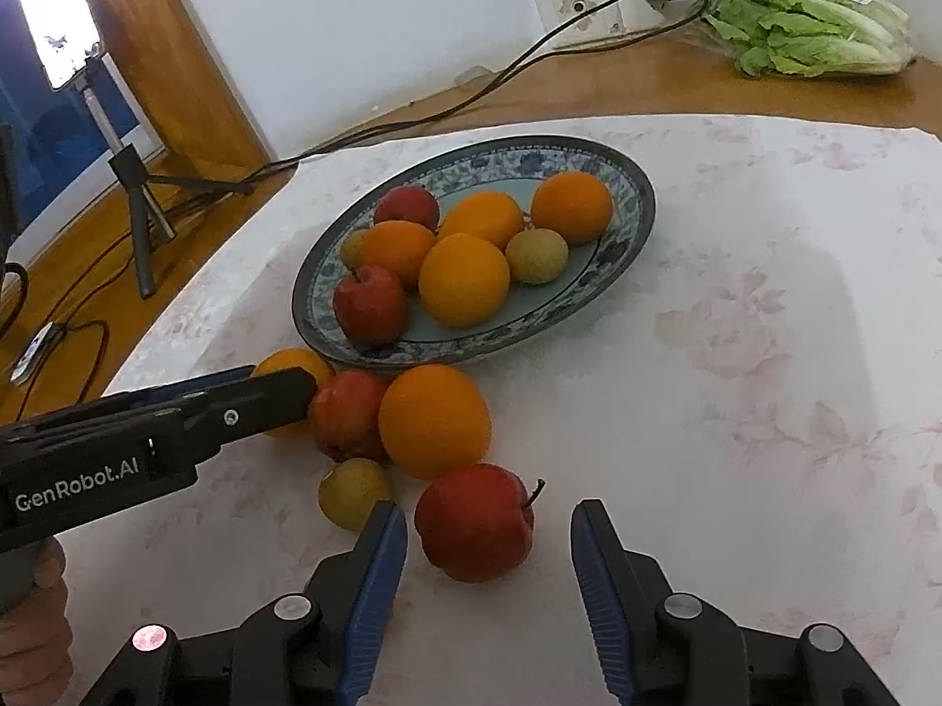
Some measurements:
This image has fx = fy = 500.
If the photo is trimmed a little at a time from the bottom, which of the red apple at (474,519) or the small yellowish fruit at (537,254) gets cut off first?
the red apple
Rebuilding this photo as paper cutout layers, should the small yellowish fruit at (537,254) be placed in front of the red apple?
no
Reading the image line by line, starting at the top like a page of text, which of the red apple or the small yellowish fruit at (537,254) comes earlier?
the small yellowish fruit
